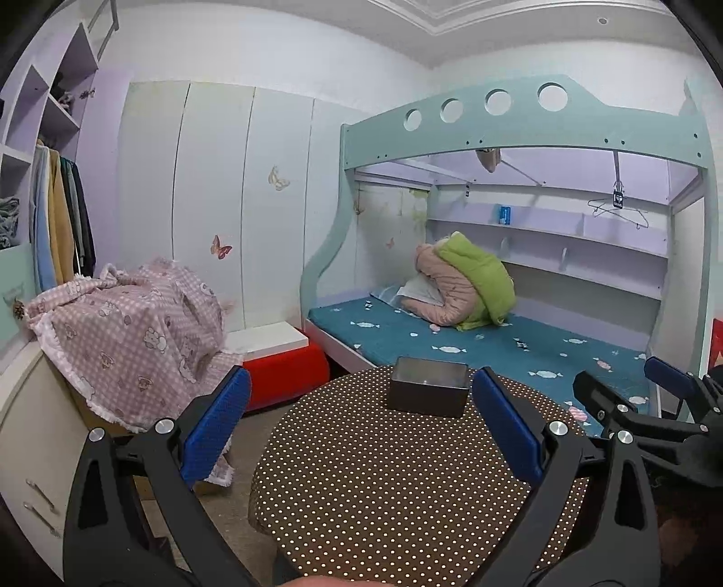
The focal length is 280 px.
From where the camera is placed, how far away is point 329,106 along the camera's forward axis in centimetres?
152.4

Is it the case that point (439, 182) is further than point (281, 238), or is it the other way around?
point (439, 182)

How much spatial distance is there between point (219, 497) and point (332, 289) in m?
1.44

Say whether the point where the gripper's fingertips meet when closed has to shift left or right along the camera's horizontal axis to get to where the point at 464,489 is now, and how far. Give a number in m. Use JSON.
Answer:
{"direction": "right", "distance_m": 0.142}

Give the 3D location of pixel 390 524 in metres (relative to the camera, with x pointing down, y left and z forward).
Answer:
(0.284, -0.034, 0.246)

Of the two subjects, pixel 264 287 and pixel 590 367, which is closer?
pixel 590 367

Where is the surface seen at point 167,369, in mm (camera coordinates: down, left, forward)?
(224, 554, 627)

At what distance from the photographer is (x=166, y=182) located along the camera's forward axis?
1.09 m

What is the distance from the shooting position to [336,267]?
72.95 inches

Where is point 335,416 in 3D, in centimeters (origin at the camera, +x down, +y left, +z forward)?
(22.5, 4.7, 46.1)

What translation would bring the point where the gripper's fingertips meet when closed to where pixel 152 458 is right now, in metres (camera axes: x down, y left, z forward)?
(0.011, 0.057, -0.082)

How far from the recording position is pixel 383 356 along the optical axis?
125.5 cm

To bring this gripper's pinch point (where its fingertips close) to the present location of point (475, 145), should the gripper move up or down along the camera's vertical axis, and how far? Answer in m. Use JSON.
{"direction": "up", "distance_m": 0.614}

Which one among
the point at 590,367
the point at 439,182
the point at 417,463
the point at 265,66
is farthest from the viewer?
the point at 439,182

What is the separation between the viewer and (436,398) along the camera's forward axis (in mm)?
449

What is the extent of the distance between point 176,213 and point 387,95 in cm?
173.0

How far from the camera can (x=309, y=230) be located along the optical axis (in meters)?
1.68

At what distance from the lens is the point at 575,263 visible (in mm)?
1354

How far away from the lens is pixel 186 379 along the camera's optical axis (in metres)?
0.69

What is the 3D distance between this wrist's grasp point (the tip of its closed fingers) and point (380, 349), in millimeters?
1215

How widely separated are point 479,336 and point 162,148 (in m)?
2.02

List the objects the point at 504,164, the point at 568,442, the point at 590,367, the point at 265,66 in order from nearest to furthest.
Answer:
1. the point at 568,442
2. the point at 590,367
3. the point at 265,66
4. the point at 504,164

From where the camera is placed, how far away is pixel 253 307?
157.0 centimetres

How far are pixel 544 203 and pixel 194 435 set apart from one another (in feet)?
6.69

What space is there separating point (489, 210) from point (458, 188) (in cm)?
36.1

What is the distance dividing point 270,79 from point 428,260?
153.1 cm

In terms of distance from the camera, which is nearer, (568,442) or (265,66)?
(568,442)
